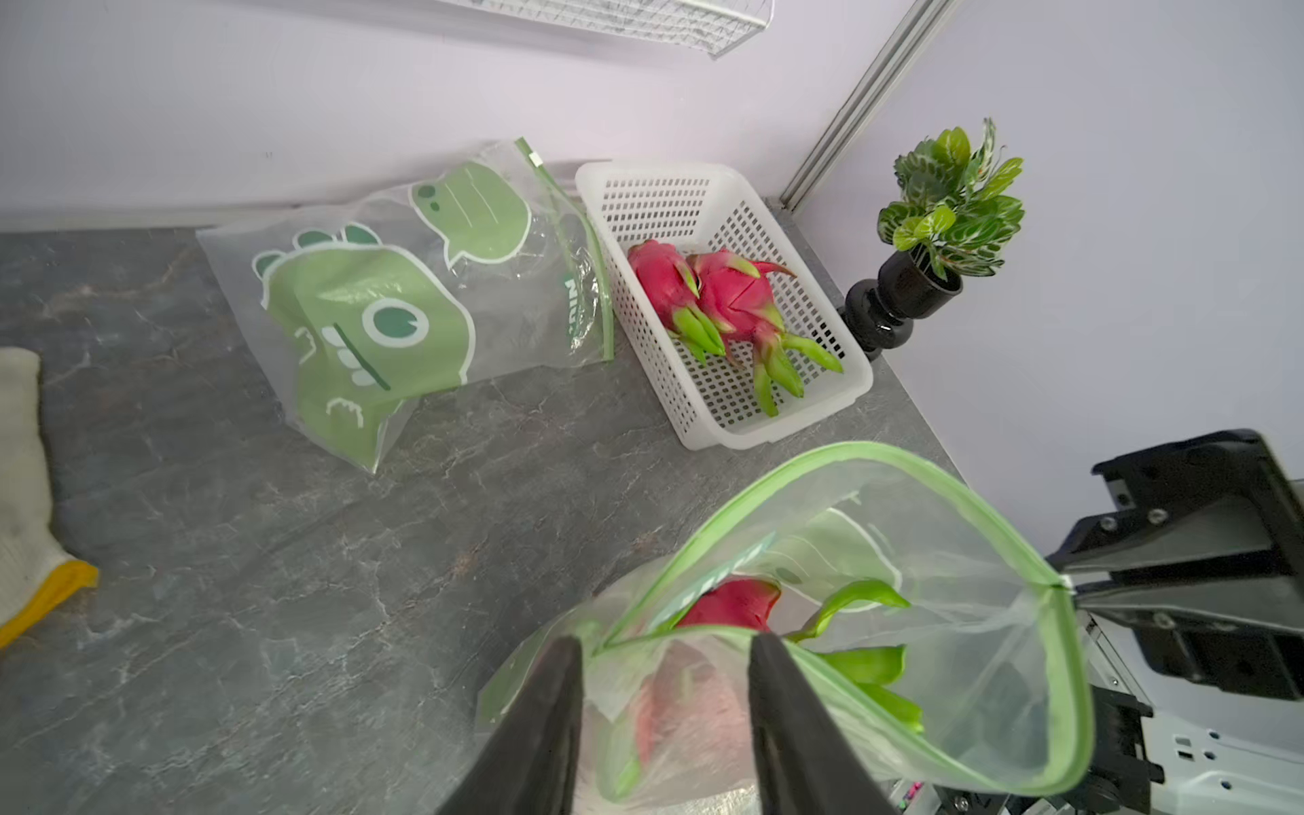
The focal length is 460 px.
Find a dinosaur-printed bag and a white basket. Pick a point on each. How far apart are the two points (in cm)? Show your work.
Dinosaur-printed bag: pixel (418, 290), depth ≈ 37.1 cm
White basket: pixel (685, 205), depth ≈ 63.3 cm
Offset in the image plane ≈ 28.7 cm
Depth offset = 63.3 - 37.1 = 26.2 cm
Straight-line distance = √(offset in the image plane² + depth offset²) = √(28.7² + 26.2²) = 38.9 cm
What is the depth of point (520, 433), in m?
0.454
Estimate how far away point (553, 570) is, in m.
0.410
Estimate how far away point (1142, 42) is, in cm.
51.4
